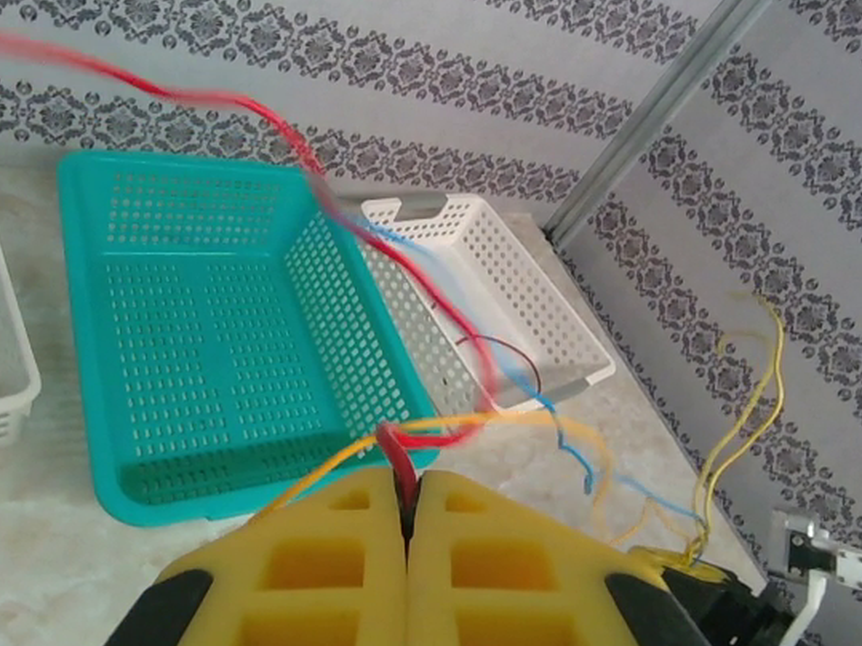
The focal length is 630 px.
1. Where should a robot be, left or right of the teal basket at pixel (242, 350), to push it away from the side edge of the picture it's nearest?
Left.
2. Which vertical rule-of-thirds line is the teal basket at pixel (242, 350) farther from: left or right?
Right.
